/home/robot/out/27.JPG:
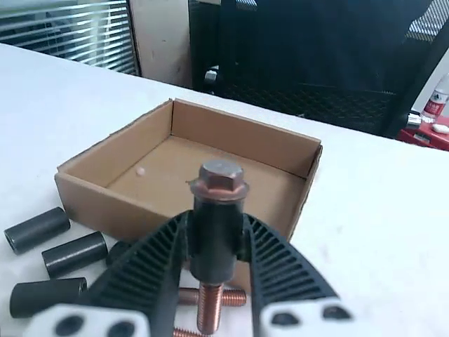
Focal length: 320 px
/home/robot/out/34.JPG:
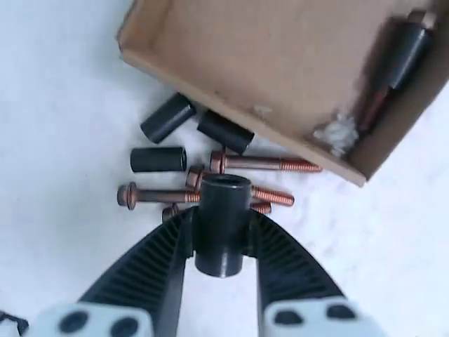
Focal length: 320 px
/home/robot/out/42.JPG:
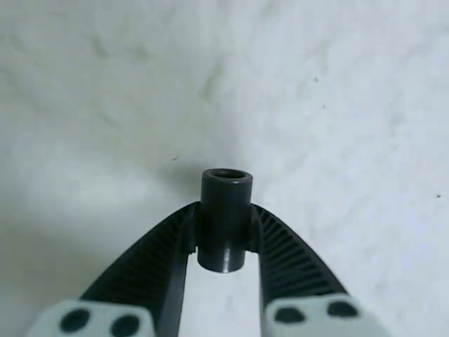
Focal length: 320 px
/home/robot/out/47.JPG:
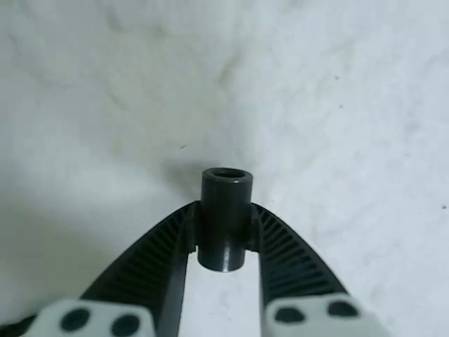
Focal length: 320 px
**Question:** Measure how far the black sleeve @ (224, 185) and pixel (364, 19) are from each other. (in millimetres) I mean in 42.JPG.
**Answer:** 83

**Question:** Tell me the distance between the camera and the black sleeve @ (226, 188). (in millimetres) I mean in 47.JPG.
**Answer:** 115

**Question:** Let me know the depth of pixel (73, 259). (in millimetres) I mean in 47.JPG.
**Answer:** 152

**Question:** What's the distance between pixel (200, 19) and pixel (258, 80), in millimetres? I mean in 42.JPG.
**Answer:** 32

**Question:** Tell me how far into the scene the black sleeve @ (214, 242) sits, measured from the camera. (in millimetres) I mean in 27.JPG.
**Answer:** 121

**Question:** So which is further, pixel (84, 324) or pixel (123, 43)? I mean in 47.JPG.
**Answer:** pixel (123, 43)

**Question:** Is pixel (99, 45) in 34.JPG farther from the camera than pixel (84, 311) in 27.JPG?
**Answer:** Yes

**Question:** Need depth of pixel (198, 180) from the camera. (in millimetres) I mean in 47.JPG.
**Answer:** 140

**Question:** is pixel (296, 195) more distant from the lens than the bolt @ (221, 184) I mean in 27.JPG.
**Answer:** Yes

